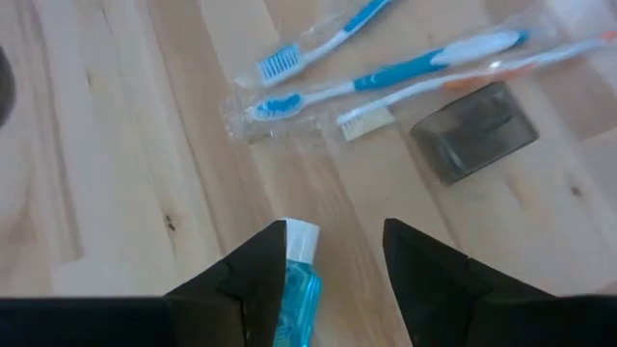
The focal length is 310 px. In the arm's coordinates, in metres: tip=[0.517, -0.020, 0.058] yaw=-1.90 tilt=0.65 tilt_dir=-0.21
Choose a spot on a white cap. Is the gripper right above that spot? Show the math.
White cap: pixel (303, 231)
Spot straight below the gripper: (340, 246)
Offset right in the picture ≈ -0.021 m
Offset up in the picture ≈ 0.008 m
Picture right, in the arm's axes = (cos(yaw), sin(yaw)) = (cos(-1.90), sin(-1.90)) = (-0.323, -0.946)
Picture up, in the arm's axes = (-sin(yaw), cos(yaw)) = (0.946, -0.323)
Move = offset right * picture right + offset up * picture up = -0.021 * (-0.323, -0.946) + 0.008 * (0.946, -0.323) = (0.014, 0.017) m
Target = tip + move = (0.517, -0.020) + (0.014, 0.017) = (0.531, -0.003) m
Length of the move = sqrt(0.014^2 + 0.017^2) = 0.022 m
Lined up (within 0.02 m)? 0.022 >= 0.02, so no
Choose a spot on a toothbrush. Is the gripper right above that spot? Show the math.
Toothbrush: pixel (469, 49)
Spot straight below the gripper: (340, 246)
Offset right in the picture ≈ 0.087 m
Offset up in the picture ≈ 0.120 m
Picture right, in the arm's axes = (cos(yaw), sin(yaw)) = (cos(-1.90), sin(-1.90)) = (-0.323, -0.946)
Picture up, in the arm's axes = (-sin(yaw), cos(yaw)) = (0.946, -0.323)
Move = offset right * picture right + offset up * picture up = 0.087 * (-0.323, -0.946) + 0.120 * (0.946, -0.323) = (0.085, -0.121) m
Target = tip + move = (0.517, -0.020) + (0.085, -0.121) = (0.602, -0.141) m
Length of the move = sqrt(0.085^2 + (-0.121)^2) = 0.148 m
Lined up (within 0.02 m)? 0.148 >= 0.02, so no
